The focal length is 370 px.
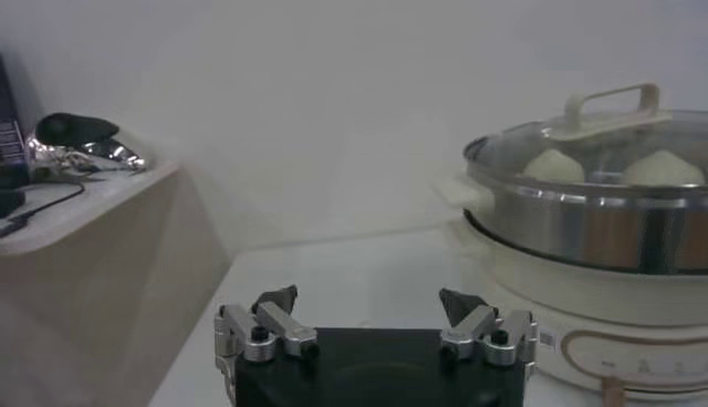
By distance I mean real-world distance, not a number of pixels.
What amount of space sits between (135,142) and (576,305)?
27.13 inches

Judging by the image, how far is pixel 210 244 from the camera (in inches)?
29.07

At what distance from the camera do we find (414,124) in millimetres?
657

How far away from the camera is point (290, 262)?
67.1 centimetres

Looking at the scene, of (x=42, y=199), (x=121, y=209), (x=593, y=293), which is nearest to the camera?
(x=593, y=293)

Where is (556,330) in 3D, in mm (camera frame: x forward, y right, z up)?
(344, 192, -119)

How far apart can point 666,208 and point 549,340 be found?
16.0 centimetres

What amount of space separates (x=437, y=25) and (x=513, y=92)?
179mm

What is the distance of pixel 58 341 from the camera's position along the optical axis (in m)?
0.824

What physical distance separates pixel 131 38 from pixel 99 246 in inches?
16.37

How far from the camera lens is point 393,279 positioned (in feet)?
1.907

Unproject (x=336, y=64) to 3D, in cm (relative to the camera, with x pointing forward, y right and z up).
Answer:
(62.0, -3.2, 24.0)

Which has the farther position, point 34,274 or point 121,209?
point 34,274

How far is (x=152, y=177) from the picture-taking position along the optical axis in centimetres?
59.3

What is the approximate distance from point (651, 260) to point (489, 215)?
134mm

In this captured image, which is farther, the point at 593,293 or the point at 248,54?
the point at 248,54

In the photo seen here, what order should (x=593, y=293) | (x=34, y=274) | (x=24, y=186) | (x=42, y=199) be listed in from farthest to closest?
1. (x=34, y=274)
2. (x=24, y=186)
3. (x=42, y=199)
4. (x=593, y=293)

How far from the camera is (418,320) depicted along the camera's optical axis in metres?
0.485

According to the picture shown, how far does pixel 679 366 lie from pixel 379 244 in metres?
0.455

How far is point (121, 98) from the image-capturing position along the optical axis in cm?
63.5

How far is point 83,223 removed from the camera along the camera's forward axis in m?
0.434

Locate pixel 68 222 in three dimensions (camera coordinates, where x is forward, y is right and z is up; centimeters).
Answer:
(41.3, -32.9, -2.0)

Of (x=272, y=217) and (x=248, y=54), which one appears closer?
(x=248, y=54)
